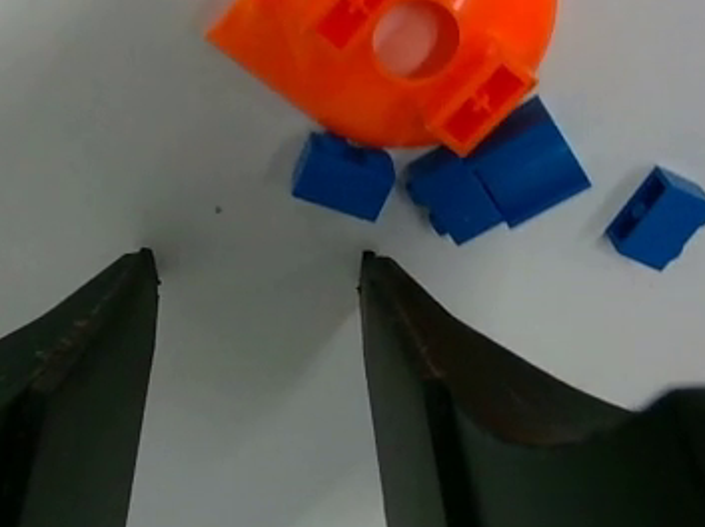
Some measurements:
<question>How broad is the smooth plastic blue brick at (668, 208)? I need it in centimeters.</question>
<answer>about 1.2 cm</answer>
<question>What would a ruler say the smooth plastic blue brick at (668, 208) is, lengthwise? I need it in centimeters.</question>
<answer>about 1.7 cm</answer>
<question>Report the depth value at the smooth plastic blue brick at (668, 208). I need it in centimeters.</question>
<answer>about 13.5 cm</answer>
